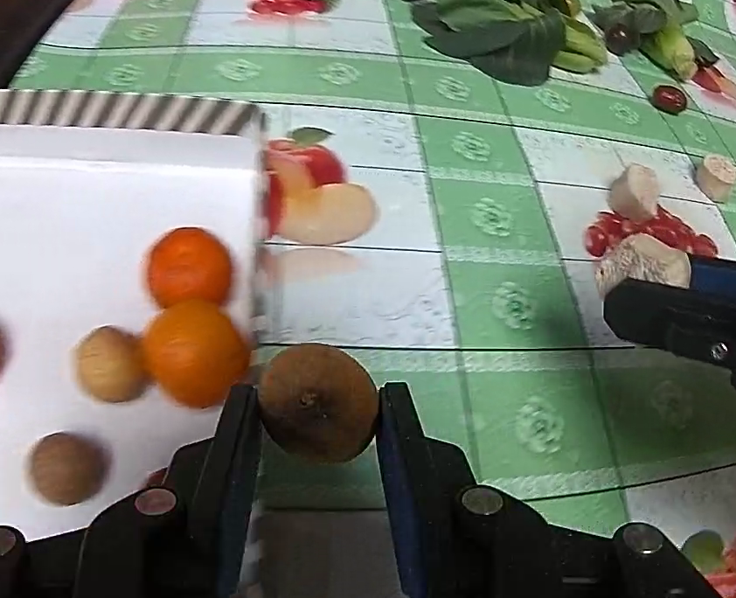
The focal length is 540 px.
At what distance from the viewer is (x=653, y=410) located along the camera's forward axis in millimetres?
199

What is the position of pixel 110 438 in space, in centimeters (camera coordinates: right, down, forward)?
(-8.1, 4.6, 15.5)

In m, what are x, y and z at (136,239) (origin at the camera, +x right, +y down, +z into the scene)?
(-0.091, -0.023, 0.199)

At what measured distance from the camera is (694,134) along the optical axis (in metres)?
0.327

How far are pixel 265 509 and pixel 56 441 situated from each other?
67mm

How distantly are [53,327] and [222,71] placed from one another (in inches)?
7.15

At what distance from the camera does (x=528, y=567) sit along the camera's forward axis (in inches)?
2.61

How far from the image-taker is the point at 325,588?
0.147 meters

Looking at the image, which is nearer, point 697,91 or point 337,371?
point 337,371

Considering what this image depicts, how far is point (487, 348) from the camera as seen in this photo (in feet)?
0.673

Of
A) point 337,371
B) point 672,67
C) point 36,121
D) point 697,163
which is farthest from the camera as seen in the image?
point 672,67

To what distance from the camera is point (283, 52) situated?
0.976ft

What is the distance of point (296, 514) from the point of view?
159 mm

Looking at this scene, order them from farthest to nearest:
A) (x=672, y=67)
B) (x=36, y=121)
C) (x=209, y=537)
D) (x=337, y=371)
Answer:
(x=672, y=67)
(x=36, y=121)
(x=337, y=371)
(x=209, y=537)

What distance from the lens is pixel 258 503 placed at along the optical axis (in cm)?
15.9

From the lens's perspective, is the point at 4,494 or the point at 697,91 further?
the point at 697,91

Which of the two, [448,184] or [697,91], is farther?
[697,91]

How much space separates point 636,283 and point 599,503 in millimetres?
86

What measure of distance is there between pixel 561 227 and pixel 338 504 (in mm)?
166

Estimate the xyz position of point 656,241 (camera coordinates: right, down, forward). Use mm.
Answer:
(87, -16, 146)

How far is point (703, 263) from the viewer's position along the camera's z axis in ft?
0.472

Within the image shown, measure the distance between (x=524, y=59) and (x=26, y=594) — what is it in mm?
359

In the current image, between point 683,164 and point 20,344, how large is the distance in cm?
37.2
